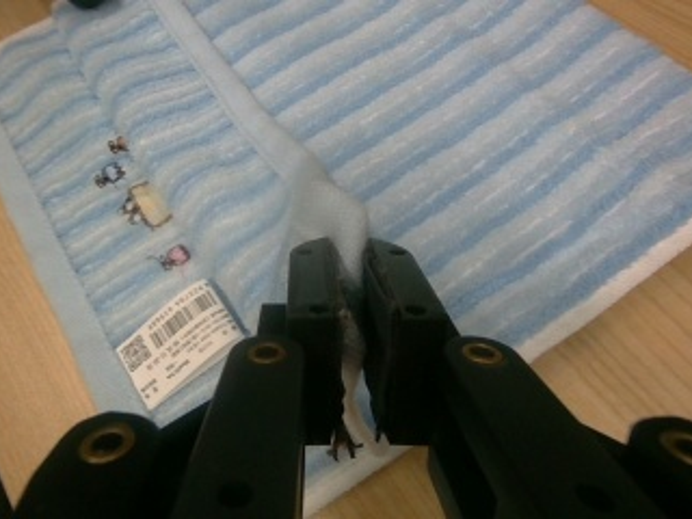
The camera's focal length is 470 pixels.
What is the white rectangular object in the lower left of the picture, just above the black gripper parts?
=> A label with printed codes
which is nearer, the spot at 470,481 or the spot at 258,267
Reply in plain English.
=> The nearer to the camera, of the spot at 470,481 and the spot at 258,267, is the spot at 470,481.
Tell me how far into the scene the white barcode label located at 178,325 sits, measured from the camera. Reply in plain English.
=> The white barcode label located at 178,325 has a depth from the camera of 16.6 cm.
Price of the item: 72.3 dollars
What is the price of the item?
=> The price of the item is 72.3 dollars.
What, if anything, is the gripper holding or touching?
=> The gripper is pinching a fold of the blue and white striped cloth.
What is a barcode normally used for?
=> It is normally scanned to identify a product.
